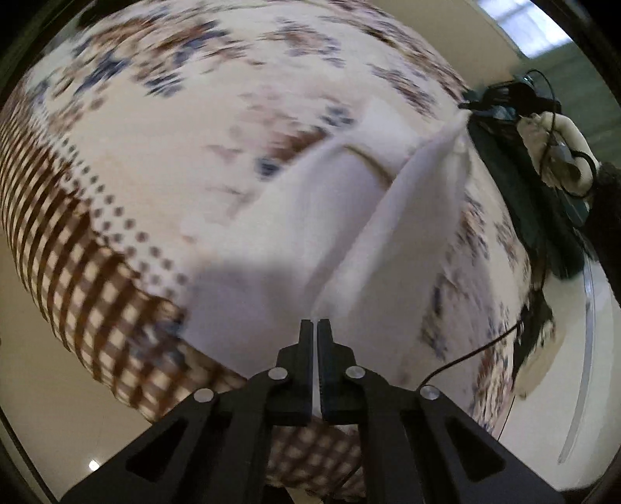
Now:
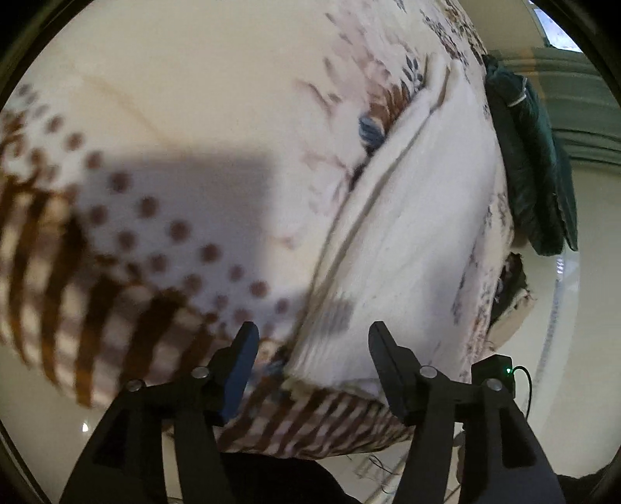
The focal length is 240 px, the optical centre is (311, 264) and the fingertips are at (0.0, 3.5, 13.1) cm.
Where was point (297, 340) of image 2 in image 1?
[192, 311]
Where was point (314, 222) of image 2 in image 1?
[210, 228]
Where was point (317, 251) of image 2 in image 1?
[212, 247]
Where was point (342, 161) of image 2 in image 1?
[236, 190]
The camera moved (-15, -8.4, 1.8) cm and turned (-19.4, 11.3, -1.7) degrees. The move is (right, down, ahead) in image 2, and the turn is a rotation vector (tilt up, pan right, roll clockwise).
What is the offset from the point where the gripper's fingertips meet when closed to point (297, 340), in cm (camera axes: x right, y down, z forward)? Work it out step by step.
Match in image 1: (192, 311)
Lens distortion: too large to triangulate
Depth by eye ≈ 16.3 cm
Right of the camera ≈ -1.0 cm
Down from the camera ≈ 5.4 cm
From the fingertips = (right, down, depth) − fingertips = (-1.0, 5.4, 16.3) − (0.0, 3.5, 13.1) = (-1.0, 1.9, 3.2) cm
Between the fingers? no
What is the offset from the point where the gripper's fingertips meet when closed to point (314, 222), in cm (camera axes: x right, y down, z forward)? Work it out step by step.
Match in image 1: (210, 228)
Lens distortion: too large to triangulate
Depth by eye ≈ 16.2 cm
Right of the camera = (x − centre x) × depth ÷ focal length = (314 − 311) × 16.2 ÷ 240 = 0.2 cm
Down from the camera = (y − centre y) × depth ÷ focal length = (222 − 264) × 16.2 ÷ 240 = -2.8 cm
From the fingertips = (right, down, depth) − fingertips = (0.2, -2.8, 16.2) − (0.0, 3.5, 13.1) = (0.2, -6.3, 3.1) cm
Between the fingers? no
